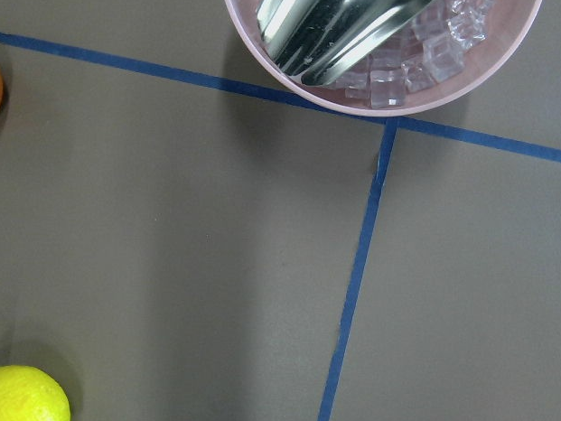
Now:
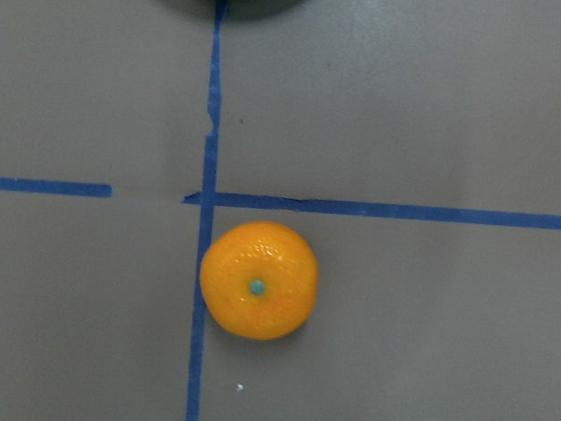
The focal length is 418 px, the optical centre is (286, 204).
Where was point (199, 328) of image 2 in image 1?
out of view
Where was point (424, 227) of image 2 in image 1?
[102, 69]
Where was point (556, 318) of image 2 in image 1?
[196, 158]
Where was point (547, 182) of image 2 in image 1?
[205, 46]
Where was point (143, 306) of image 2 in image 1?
out of view
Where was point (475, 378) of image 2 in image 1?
[127, 198]
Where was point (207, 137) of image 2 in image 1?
out of view
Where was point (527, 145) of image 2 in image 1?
[193, 12]
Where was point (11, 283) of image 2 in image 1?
out of view
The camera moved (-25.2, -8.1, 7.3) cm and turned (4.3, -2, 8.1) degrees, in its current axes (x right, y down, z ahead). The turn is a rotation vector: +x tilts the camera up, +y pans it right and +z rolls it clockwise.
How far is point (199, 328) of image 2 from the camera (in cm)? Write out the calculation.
In image 1: out of view, so can't triangulate
Estimated depth ≈ 30.1 cm
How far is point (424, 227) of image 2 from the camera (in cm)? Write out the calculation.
In image 1: (102, 69)
Lens distortion: small
Without the rotation = (102, 69) rotated by (-4.3, 2, -8.1) degrees = (108, 130)
Parallax in x = 108 - 424 = -316 px
Pixels from centre = 108 - 286 = -178 px
Depth = (focal length × move right - pixels from centre × move ahead) / parallax = (418 × (-25.2) - (-178) × 7.3) / (-316) = (-10533.6 - (-1299.4)) / (-316) = -9234.2 / (-316) = 29.2 cm
